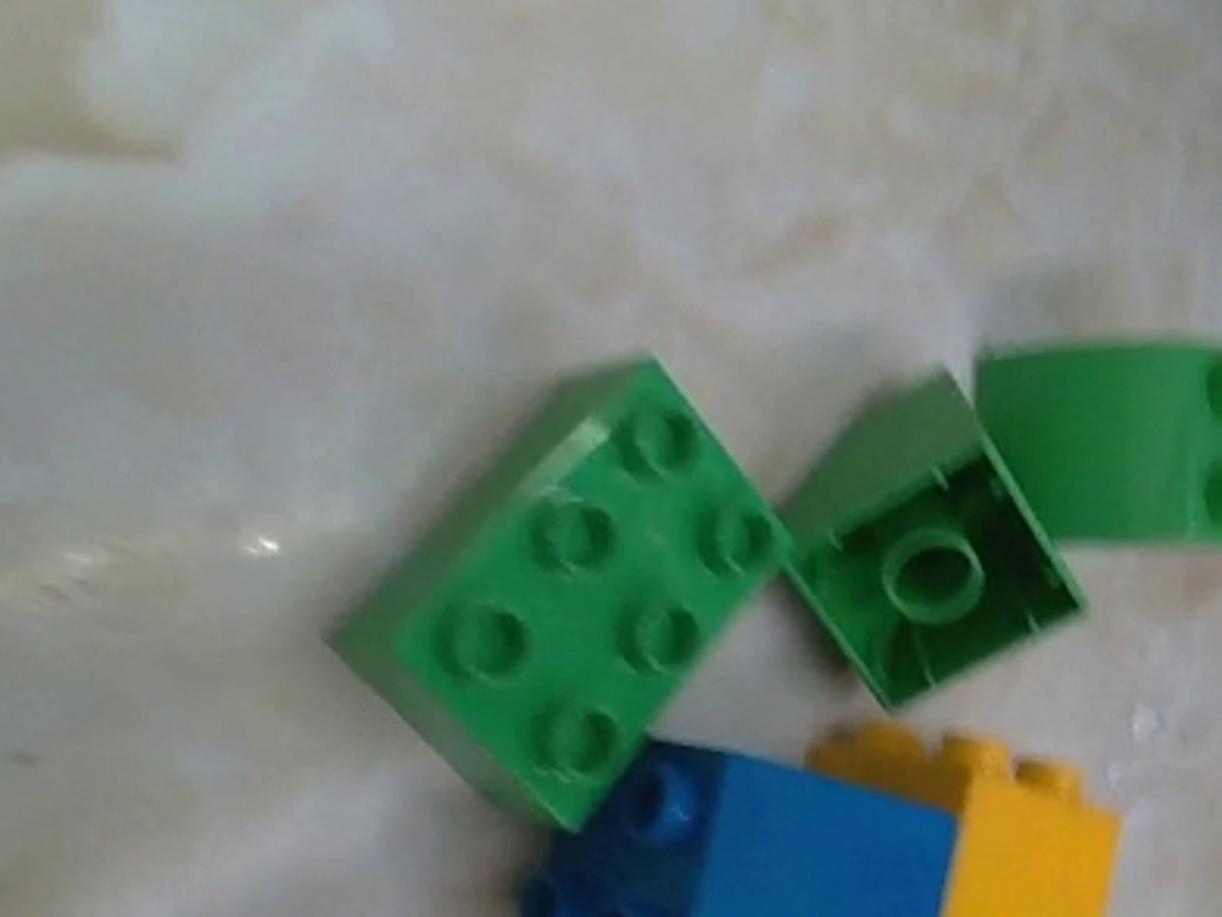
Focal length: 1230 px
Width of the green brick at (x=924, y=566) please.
about 3.1 cm

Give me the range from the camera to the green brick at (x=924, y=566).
about 17.3 cm

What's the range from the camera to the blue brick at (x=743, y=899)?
about 13.7 cm

